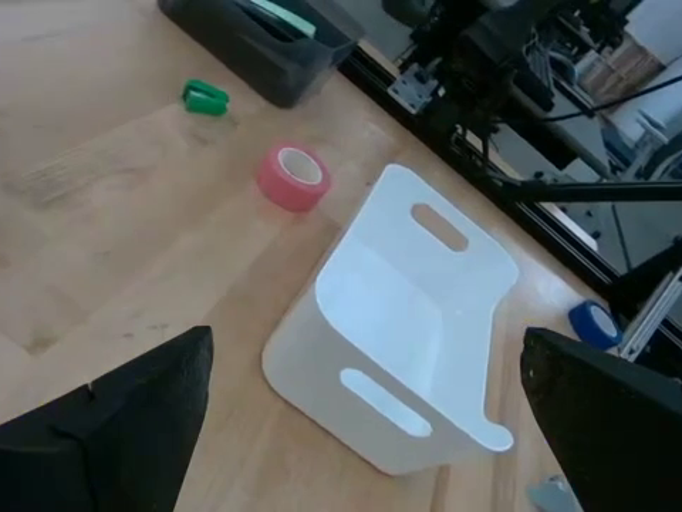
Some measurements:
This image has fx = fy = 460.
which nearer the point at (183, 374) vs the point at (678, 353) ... the point at (183, 374)
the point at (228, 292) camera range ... 30.2 centimeters
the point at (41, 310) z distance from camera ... 22.7 centimeters
